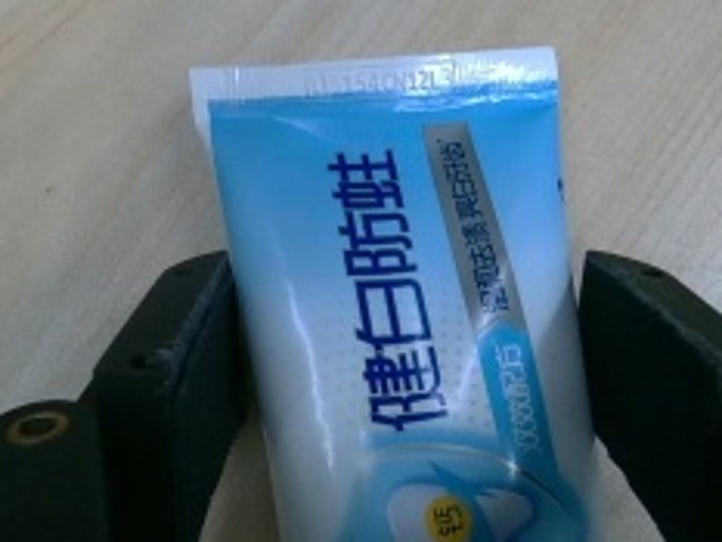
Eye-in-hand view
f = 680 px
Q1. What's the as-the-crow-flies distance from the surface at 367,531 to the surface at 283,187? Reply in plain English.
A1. Straight-line distance, the surface at 367,531 to the surface at 283,187: 4.9 cm.

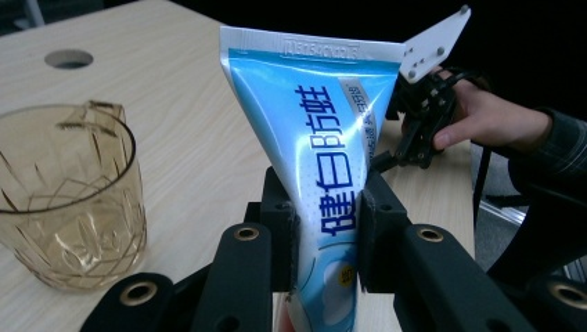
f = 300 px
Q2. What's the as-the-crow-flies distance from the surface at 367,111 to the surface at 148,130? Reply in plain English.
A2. Straight-line distance, the surface at 367,111 to the surface at 148,130: 28.6 cm.

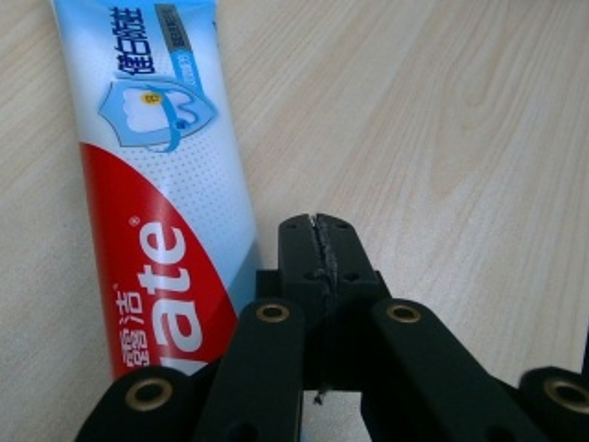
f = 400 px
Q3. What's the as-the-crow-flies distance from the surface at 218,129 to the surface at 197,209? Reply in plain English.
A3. Straight-line distance, the surface at 218,129 to the surface at 197,209: 2.7 cm.

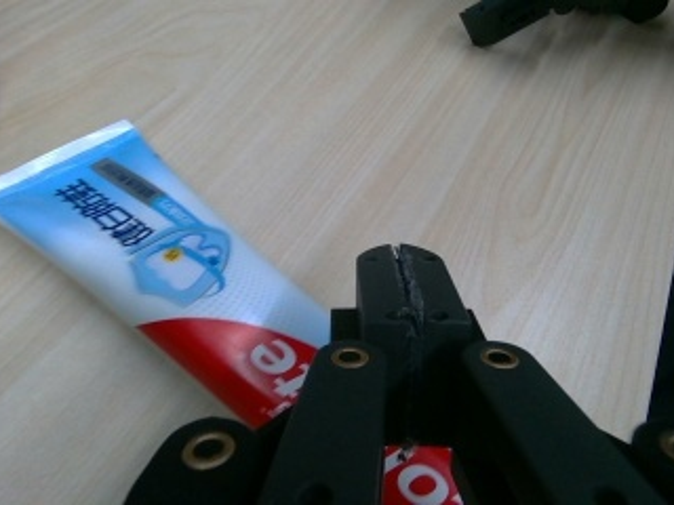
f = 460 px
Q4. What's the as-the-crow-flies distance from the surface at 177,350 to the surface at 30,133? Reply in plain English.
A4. Straight-line distance, the surface at 177,350 to the surface at 30,133: 11.5 cm.

